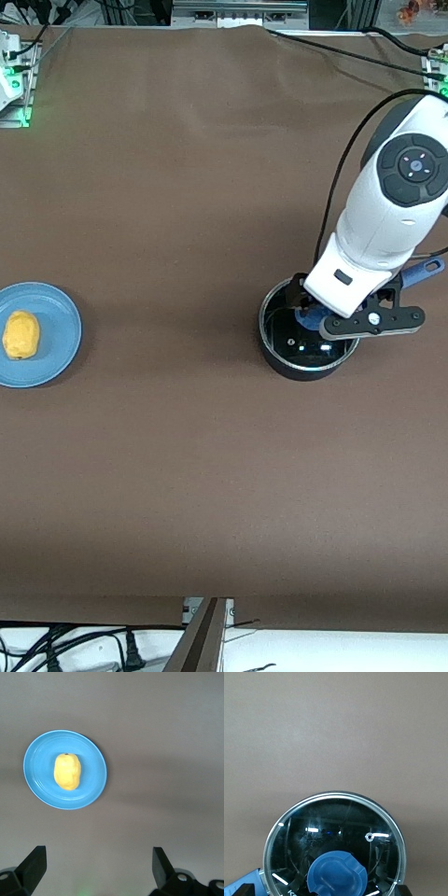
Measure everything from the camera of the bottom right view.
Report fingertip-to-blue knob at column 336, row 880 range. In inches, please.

~3.2 inches.

